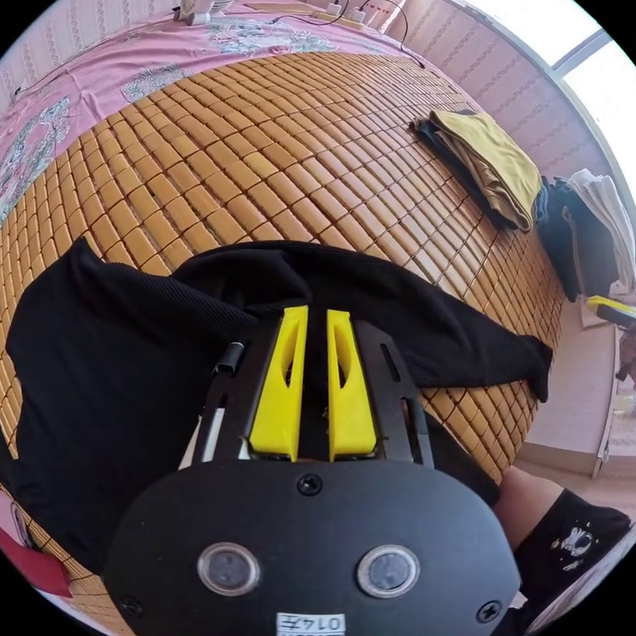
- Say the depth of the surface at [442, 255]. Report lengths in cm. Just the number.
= 23.9
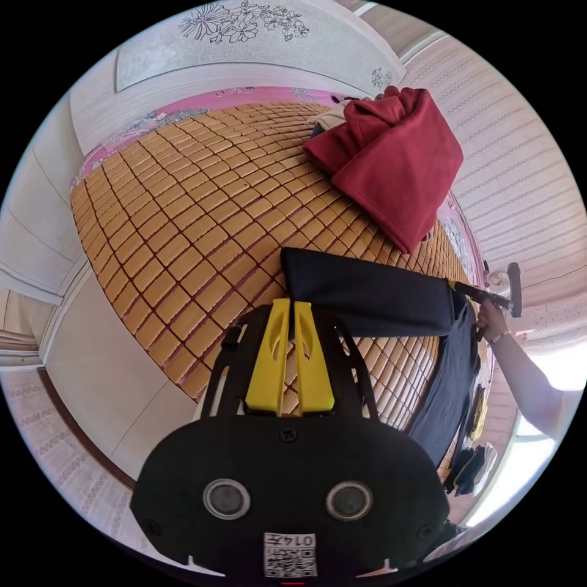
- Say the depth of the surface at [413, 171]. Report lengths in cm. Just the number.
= 18.6
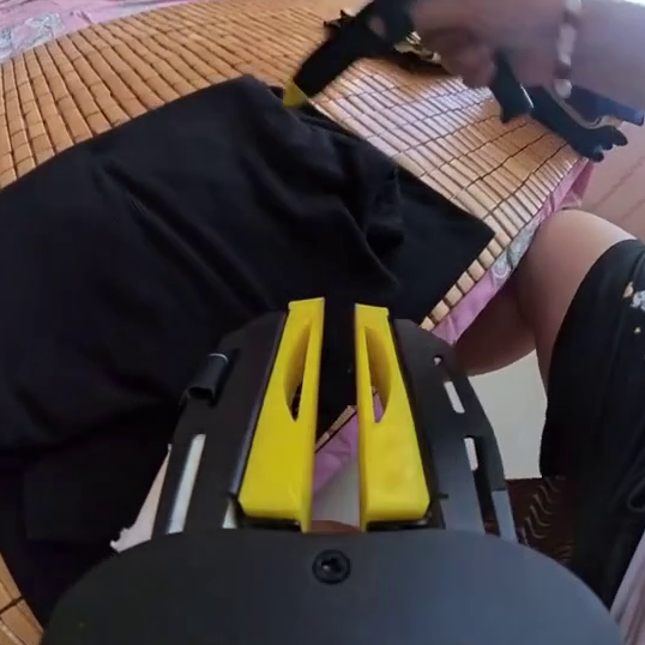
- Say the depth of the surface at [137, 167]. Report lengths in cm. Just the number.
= 25.5
